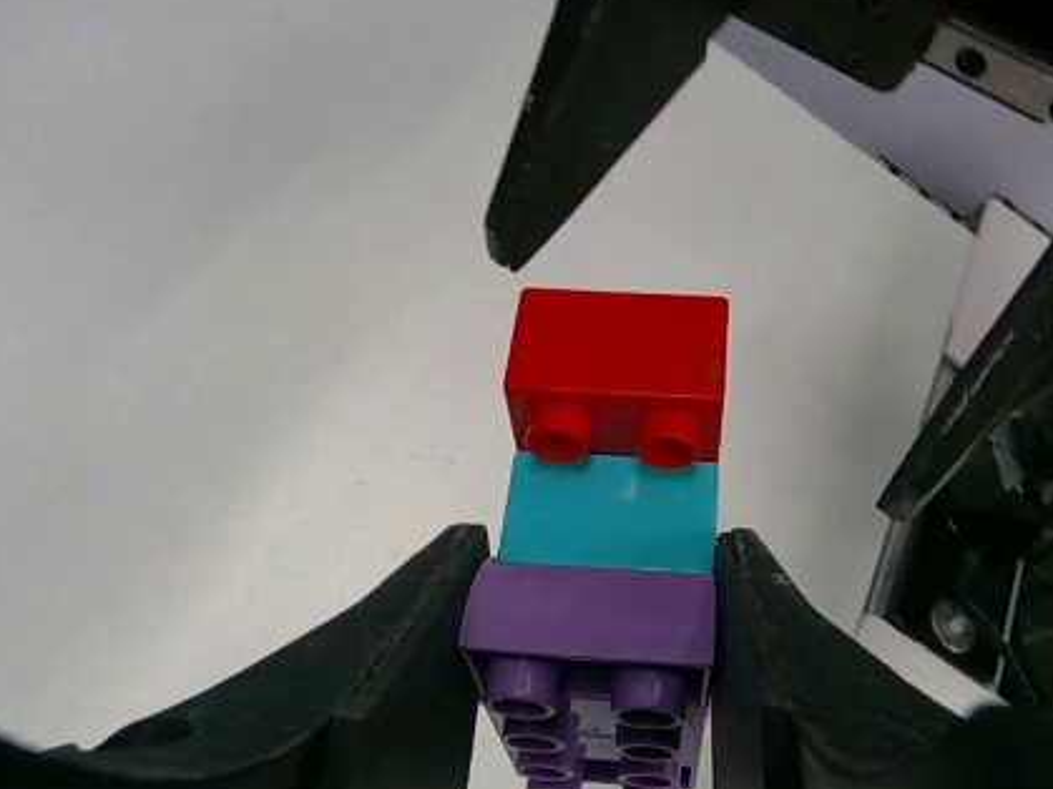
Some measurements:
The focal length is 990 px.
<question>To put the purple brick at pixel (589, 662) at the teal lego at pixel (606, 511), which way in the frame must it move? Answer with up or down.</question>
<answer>up</answer>
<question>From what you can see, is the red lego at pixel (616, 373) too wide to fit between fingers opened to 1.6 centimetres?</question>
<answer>Yes.</answer>
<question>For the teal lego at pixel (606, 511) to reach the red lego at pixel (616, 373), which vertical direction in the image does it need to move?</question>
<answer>up</answer>
